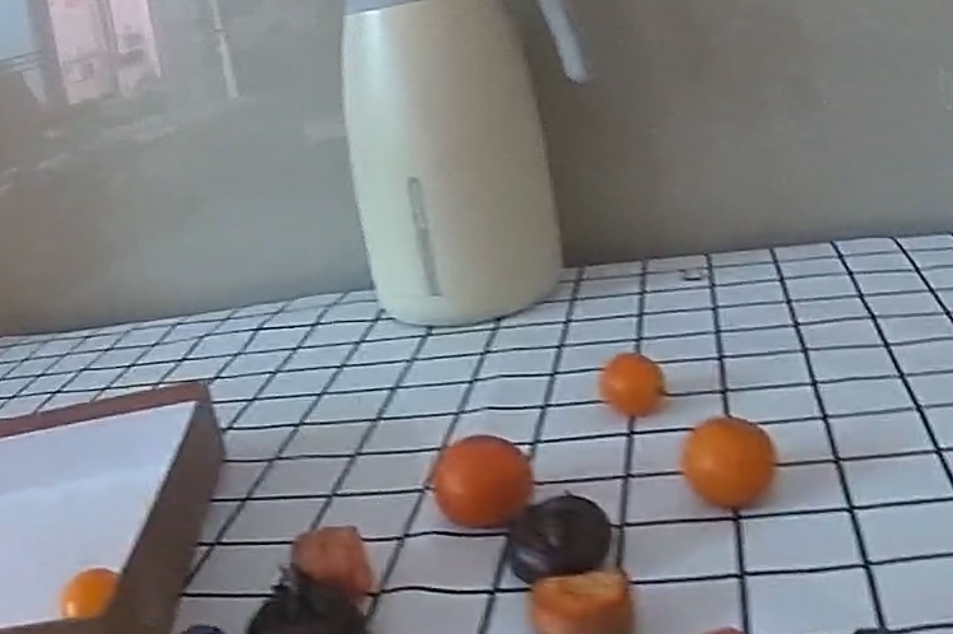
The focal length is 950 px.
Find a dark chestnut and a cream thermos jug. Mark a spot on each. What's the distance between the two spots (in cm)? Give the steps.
Dark chestnut: pixel (561, 537), depth ≈ 34.9 cm
Cream thermos jug: pixel (440, 101), depth ≈ 56.7 cm
Offset across the image ≈ 25.0 cm
Depth offset = 56.7 - 34.9 = 21.8 cm
Total distance = √(offset across the image² + depth offset²) = √(25.0² + 21.8²) = 33.2 cm
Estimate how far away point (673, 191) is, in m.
0.687
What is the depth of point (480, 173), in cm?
58.7
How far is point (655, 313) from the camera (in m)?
0.597
